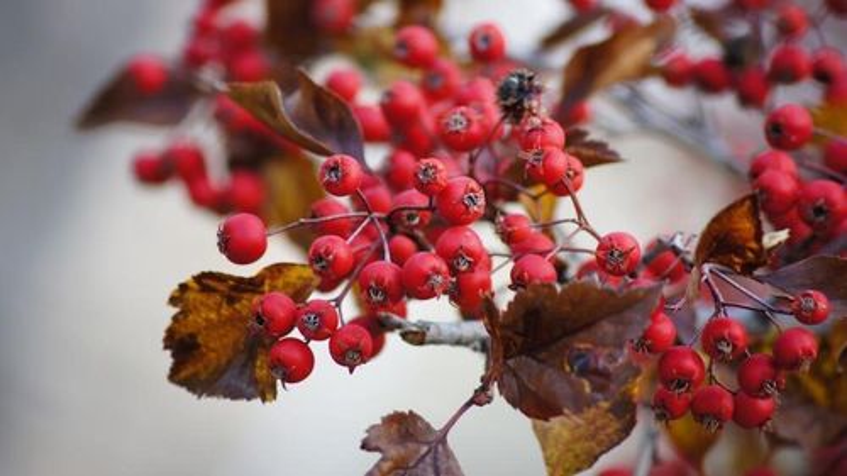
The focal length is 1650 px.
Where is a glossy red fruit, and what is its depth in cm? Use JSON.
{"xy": [461, 249], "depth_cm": 30.6}
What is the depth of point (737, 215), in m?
0.309
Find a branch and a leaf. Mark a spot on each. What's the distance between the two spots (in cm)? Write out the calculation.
Branch: at (437, 332), depth ≈ 32.6 cm
Leaf: at (564, 346), depth ≈ 29.7 cm
Offset in the image plane ≈ 2.3 cm
Depth offset = 32.6 − 29.7 = 2.9 cm
Total distance = √(offset in the image plane² + depth offset²) = √(2.3² + 2.9²) = 3.7 cm
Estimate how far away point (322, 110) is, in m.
0.344
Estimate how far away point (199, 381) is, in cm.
33.2
